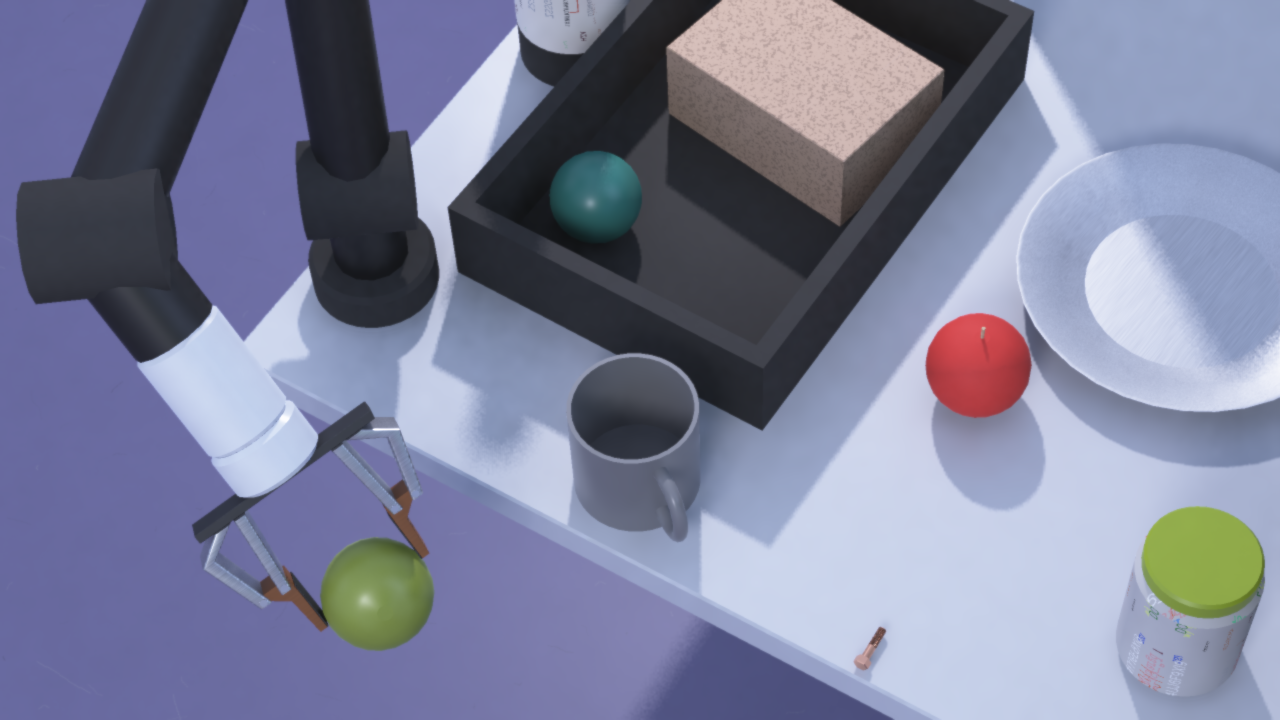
Operator: Is the jar seen at (1190,601) nearer than 0.59 metres to the camera or not? (yes/no)
Robot: No.
Operator: Report the depth value at the box seen at (803,96). [m]
Robot: Somewhere near 1.71 metres.
Operator: How far from the camera would you say the spot at (290,67) is? [m]
Robot: The depth is 2.83 metres.
